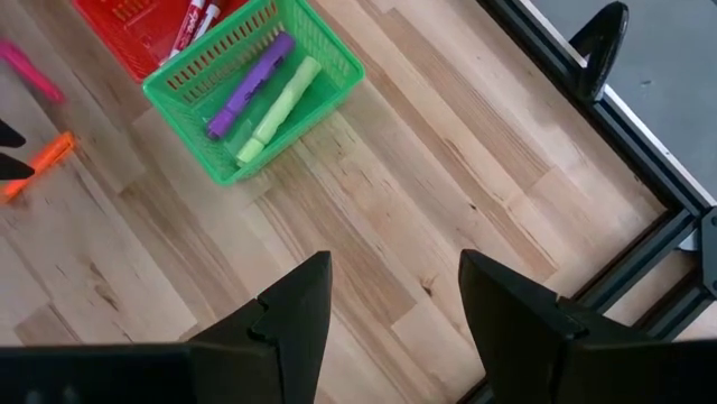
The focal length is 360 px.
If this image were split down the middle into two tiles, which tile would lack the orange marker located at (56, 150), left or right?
right
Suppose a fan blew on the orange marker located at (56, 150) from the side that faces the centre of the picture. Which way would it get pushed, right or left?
left
